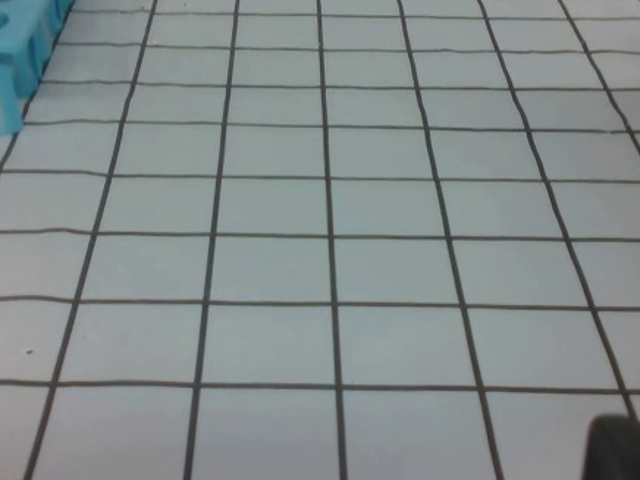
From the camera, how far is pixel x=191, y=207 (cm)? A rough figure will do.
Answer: Looks like 39 centimeters.
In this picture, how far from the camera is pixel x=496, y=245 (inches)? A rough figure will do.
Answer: 15 inches, roughly.
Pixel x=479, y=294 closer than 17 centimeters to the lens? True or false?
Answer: False.
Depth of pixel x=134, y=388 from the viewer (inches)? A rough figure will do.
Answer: Roughly 12 inches from the viewpoint.
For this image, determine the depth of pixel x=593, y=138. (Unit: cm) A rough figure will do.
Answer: It's roughly 46 centimeters from the lens.
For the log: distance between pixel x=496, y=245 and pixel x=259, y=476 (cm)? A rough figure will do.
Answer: ~15 centimeters
